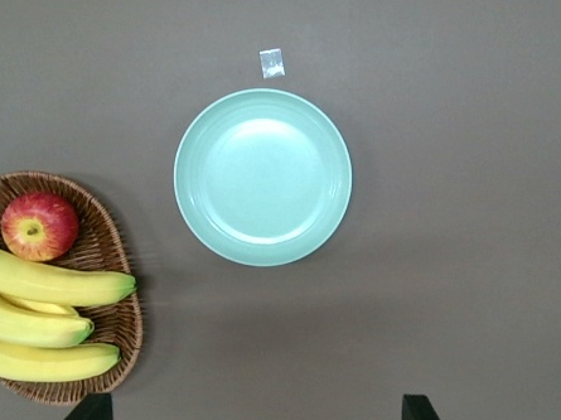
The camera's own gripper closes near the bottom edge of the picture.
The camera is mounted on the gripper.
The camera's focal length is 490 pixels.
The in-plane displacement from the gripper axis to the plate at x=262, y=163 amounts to 22 mm left and 92 mm up.
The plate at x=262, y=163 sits 415 mm from the gripper's fingertips.
